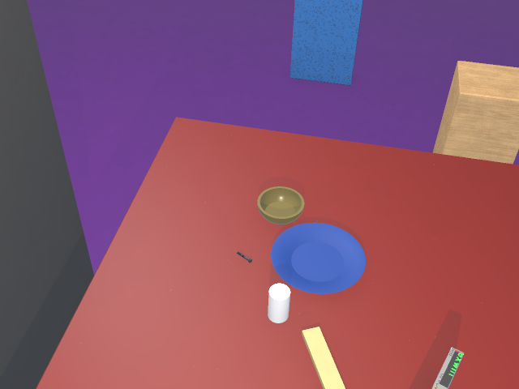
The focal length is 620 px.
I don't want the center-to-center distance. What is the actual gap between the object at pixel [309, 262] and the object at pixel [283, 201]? Around 0.4 inches
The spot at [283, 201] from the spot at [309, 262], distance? Around 5.7 inches
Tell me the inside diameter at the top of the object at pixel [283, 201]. Around 2.8 inches
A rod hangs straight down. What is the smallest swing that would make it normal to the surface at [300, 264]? Around 0 deg
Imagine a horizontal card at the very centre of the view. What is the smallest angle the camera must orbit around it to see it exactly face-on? Around 47 deg
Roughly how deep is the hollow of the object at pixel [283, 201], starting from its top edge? Around 0.9 inches
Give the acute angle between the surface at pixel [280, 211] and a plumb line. Around 90 deg
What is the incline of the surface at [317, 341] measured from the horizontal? Around 0 deg
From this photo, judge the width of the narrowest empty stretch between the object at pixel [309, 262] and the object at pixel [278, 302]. Around 1.3 inches
